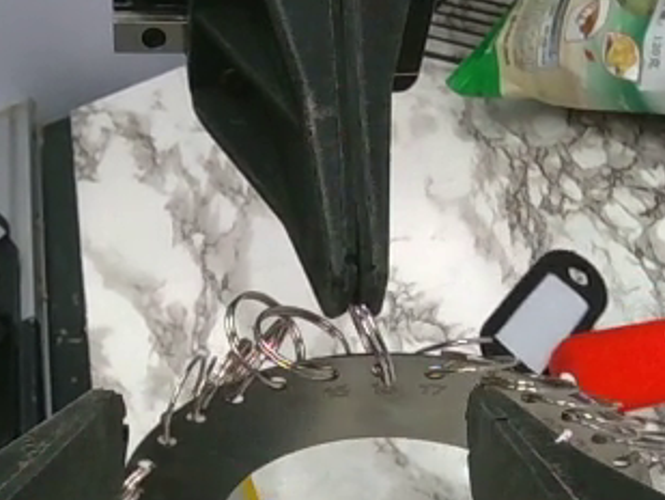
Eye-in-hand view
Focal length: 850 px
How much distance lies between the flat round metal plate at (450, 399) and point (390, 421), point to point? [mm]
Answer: They're about 14 mm apart.
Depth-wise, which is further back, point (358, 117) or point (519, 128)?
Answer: point (519, 128)
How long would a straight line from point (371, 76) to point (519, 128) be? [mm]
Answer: 458 mm or so.
